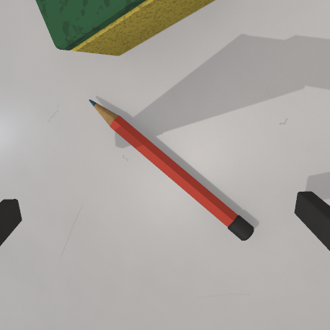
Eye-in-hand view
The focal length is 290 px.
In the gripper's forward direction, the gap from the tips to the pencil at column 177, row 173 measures 2.2 cm.
